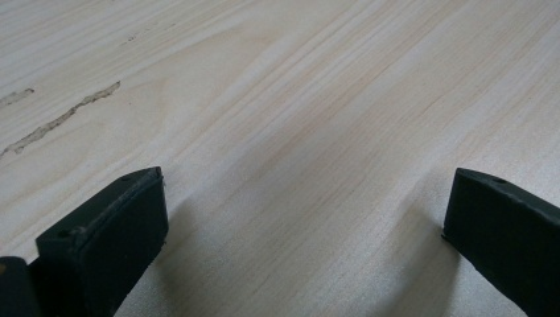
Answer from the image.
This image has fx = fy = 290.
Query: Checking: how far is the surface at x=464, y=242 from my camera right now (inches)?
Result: 3.1 in.
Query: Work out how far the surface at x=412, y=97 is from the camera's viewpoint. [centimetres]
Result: 12.6 cm.
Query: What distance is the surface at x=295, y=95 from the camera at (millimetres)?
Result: 126 mm.
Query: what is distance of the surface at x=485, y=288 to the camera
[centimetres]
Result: 9.2 cm.
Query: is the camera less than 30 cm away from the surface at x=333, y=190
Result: Yes.
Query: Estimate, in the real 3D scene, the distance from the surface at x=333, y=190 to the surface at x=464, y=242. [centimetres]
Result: 4.3 cm.
